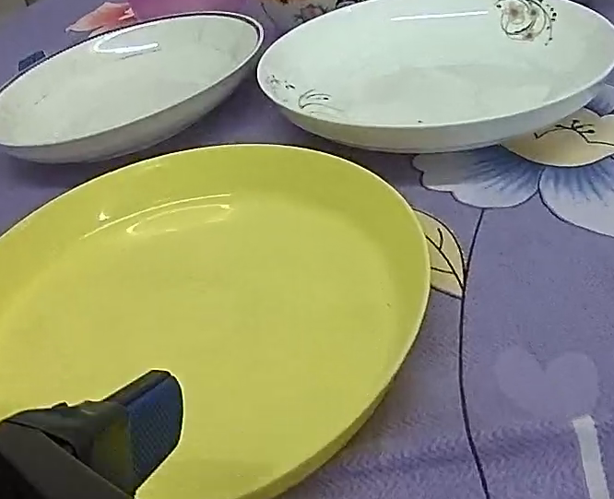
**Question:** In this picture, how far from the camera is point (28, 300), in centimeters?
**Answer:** 27 centimeters

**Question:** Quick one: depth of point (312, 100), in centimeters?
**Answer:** 34 centimeters

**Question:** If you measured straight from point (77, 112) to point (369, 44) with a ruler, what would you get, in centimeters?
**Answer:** 18 centimeters

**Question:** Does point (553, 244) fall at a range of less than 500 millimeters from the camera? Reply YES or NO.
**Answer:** YES

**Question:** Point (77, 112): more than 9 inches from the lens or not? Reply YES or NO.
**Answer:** YES

